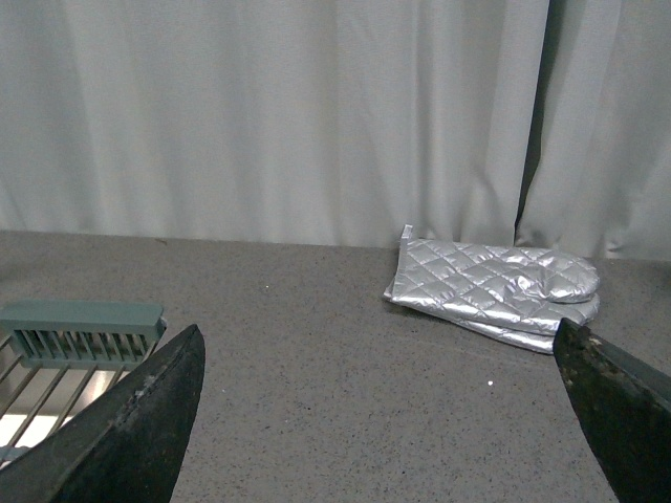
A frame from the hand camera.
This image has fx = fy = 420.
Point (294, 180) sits 60.3 cm from the camera.
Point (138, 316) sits 48.3 cm from the camera.
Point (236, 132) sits 57.1 cm from the camera.
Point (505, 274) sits 54.0 cm from the camera.
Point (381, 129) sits 55.4 cm from the camera.
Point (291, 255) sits 63.0 cm from the camera.
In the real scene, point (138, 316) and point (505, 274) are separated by 45.5 cm, point to point.
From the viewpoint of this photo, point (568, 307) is 49.9 cm away.
